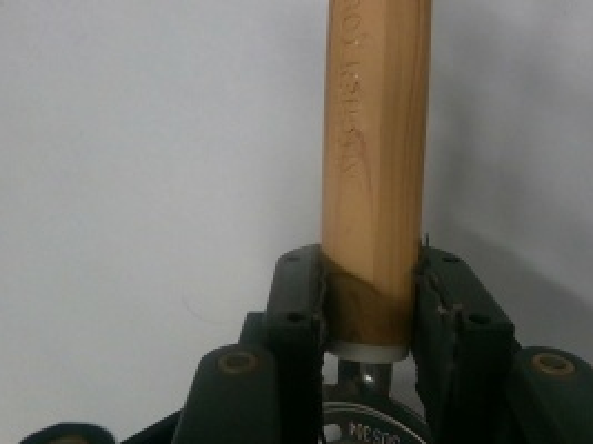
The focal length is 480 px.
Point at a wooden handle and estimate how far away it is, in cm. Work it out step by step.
Location: (380, 27)
Endpoints: (325, 176), (420, 180)
Apparent size = √((420 - 325)² + (180 - 176)²) = 95 px
Real size ≈ 1.9 cm
Distance = focal length · real size / apparent size = 480 · 1.9 / 95 = 9.6 cm
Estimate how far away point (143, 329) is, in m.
0.160
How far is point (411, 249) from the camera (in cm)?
9.6
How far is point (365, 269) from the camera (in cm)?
9.5
